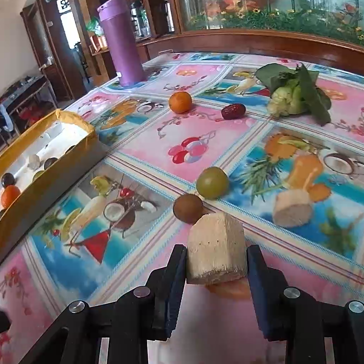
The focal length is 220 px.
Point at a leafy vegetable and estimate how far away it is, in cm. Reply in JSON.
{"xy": [294, 97], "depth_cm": 22.7}
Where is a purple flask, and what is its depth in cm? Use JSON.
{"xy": [121, 45], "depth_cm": 36.1}
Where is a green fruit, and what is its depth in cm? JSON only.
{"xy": [212, 182], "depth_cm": 16.8}
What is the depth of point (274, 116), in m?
0.255
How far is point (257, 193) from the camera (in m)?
0.178
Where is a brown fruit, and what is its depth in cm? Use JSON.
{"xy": [188, 207], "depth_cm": 15.6}
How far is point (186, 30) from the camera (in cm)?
115.1
